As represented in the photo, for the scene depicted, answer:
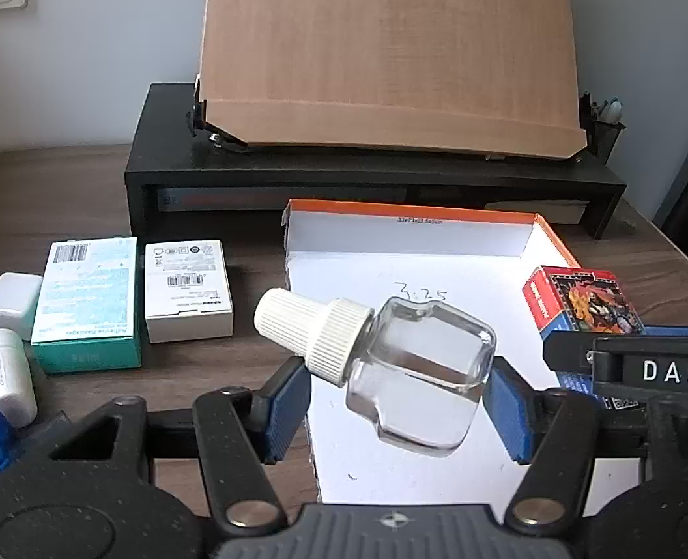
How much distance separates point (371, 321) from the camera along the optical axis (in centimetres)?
14.1

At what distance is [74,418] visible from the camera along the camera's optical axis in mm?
245

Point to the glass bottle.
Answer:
(423,376)

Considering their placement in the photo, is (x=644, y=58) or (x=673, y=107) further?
(x=673, y=107)

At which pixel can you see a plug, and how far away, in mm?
(13,301), 266 mm

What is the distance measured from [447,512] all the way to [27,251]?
1.303 feet

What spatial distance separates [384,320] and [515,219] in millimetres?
305

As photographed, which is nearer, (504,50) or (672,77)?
(504,50)

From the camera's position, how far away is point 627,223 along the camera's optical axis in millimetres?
536

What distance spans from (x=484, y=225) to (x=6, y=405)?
378 millimetres

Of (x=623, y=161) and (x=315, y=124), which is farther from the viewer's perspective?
(x=623, y=161)

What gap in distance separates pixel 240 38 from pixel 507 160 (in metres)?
0.260

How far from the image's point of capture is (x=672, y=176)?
0.772 meters

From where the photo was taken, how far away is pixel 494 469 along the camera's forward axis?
26.2cm

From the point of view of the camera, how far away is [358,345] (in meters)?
0.138

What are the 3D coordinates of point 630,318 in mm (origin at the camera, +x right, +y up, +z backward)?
(142, -21, -212)

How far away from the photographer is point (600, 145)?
573mm

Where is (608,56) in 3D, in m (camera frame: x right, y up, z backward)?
(0.374, 0.321, -0.570)

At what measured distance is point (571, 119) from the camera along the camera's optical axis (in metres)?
0.449
